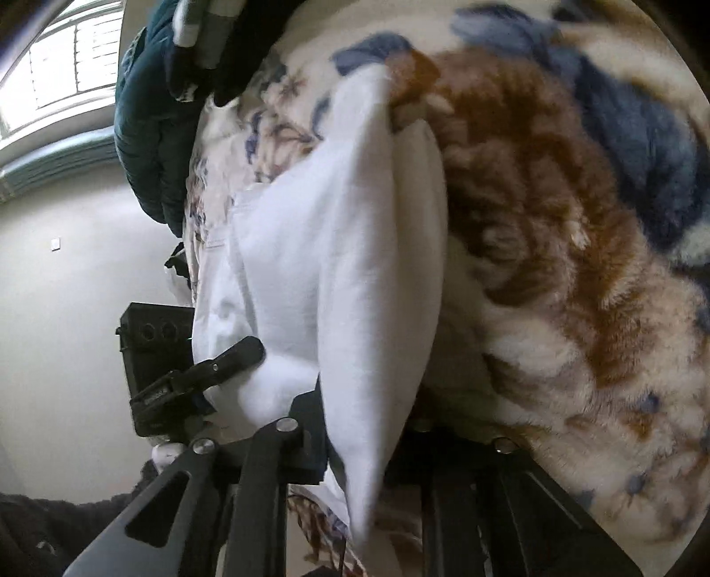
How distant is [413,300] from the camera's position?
8.1cm

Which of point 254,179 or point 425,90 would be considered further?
point 254,179

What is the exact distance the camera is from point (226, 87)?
8.38 inches

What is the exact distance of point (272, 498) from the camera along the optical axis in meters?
0.049

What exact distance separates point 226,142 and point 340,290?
33.1 cm

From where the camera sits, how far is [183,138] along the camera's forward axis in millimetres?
476

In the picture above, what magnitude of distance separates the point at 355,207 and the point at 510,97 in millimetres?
66

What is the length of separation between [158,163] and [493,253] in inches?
31.30

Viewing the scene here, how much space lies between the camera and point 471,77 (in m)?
0.067

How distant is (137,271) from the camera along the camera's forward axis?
147.8 cm

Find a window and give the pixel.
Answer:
(58, 67)

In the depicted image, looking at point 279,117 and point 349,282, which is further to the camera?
point 279,117

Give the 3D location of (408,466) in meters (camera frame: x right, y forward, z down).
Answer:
(0.015, 0.073, 0.050)

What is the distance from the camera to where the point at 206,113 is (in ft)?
1.256

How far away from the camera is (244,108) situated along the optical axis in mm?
227

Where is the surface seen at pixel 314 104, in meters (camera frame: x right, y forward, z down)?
(-0.026, 0.135, -0.120)

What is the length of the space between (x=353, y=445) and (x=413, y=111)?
12.4 centimetres
